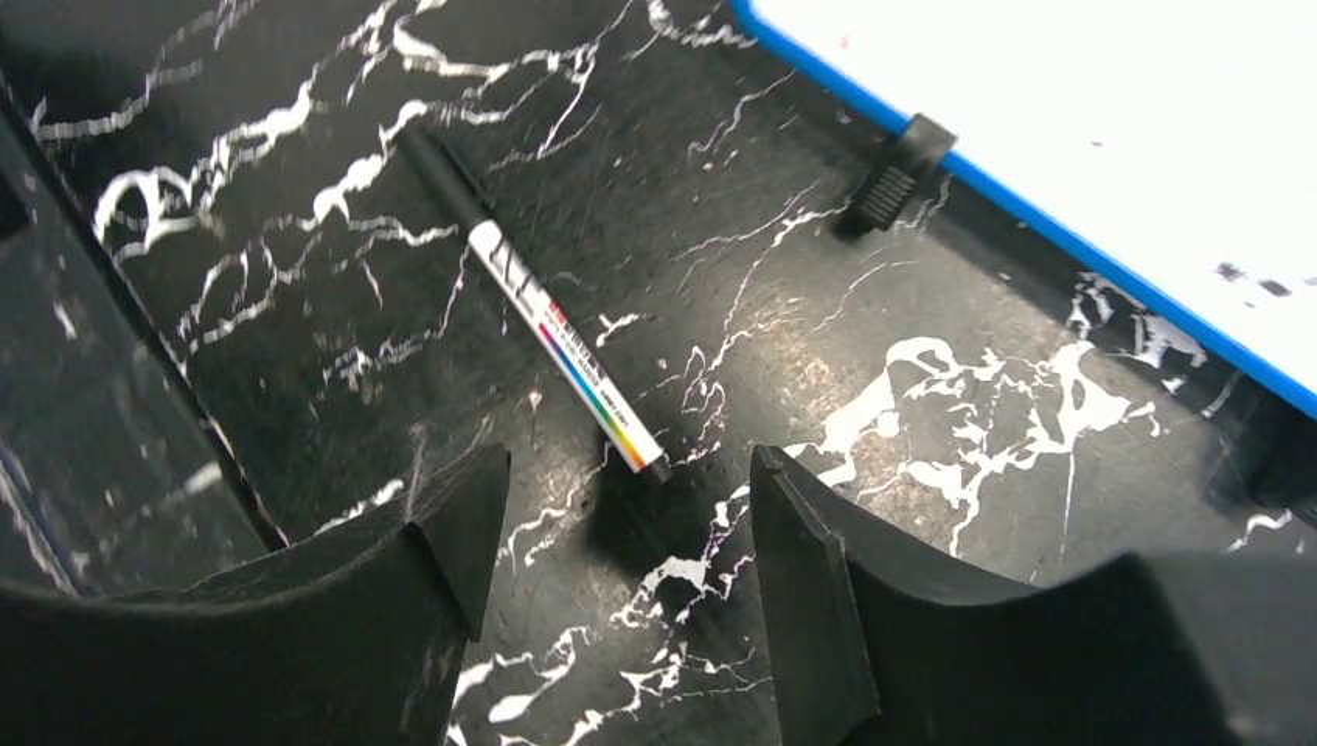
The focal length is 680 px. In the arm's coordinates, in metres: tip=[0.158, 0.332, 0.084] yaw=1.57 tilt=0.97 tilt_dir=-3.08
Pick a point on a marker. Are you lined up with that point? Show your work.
Marker: pixel (441, 171)
Spot straight below the gripper: (650, 455)
Gap right in the image ~ -0.068 m
Gap up in the image ~ 0.093 m
Image right, in the arm's axes = (cos(yaw), sin(yaw)) = (cos(1.57), sin(1.57)) = (0.001, 1.000)
Image up, in the arm's axes = (-sin(yaw), cos(yaw)) = (-1.000, 0.001)
Move = gap right * image right + gap up * image up = -0.068 * (0.001, 1.000) + 0.093 * (-1.000, 0.001) = (-0.093, -0.068) m
New position = tip + move = (0.158, 0.332) + (-0.093, -0.068) = (0.065, 0.264) m
Distance to move = sqrt((-0.093)**2 + (-0.068)**2) = 0.115 m
Lined up (within 0.02 m)? 0.115 >= 0.02, so no
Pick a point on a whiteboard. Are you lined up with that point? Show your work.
Whiteboard: pixel (1126, 108)
Spot straight below the gripper: (650, 455)
Gap right in the image ~ 0.119 m
Gap up in the image ~ 0.082 m
Image right, in the arm's axes = (cos(yaw), sin(yaw)) = (cos(1.57), sin(1.57)) = (0.001, 1.000)
Image up, in the arm's axes = (-sin(yaw), cos(yaw)) = (-1.000, 0.001)
Move = gap right * image right + gap up * image up = 0.119 * (0.001, 1.000) + 0.082 * (-1.000, 0.001) = (-0.082, 0.119) m
New position = tip + move = (0.158, 0.332) + (-0.082, 0.119) = (0.076, 0.451) m
Distance to move = sqrt((-0.082)**2 + 0.119**2) = 0.145 m
Lined up (within 0.02 m)? 0.145 >= 0.02, so no
